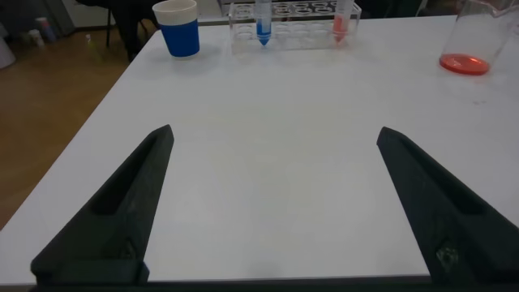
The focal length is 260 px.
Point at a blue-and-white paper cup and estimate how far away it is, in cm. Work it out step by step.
Location: (175, 12)
Edge pixels: (162, 29), (197, 27)
Size in pixels = sqrt((197 - 162)**2 + (29 - 27)**2) = 35 px
Physical size ~ 6.2 cm
Distance = focal length * physical size / size in pixels = 260 * 6.2 / 35 = 46.1 cm
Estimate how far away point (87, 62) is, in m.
2.221
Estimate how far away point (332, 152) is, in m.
0.305
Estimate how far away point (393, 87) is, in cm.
40.4
